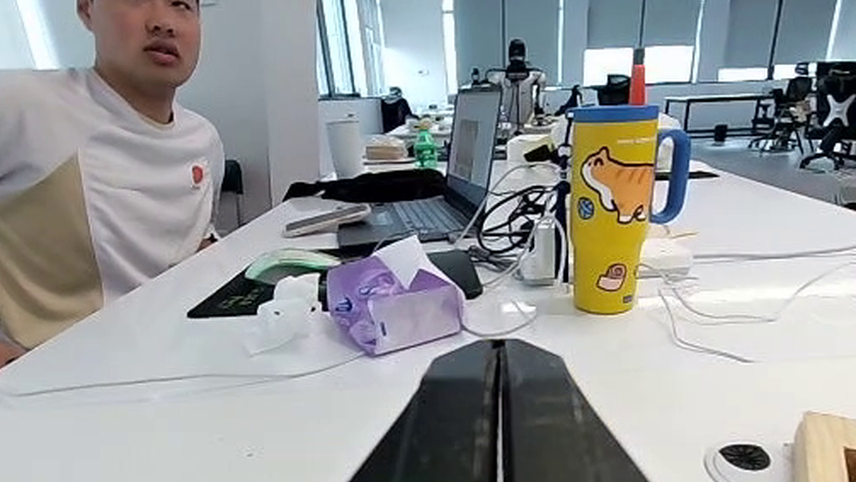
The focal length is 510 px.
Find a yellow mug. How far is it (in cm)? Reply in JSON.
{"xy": [615, 138], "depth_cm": 48.8}
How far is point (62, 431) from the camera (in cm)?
39.4
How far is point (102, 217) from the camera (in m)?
0.84
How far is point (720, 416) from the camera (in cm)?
37.7
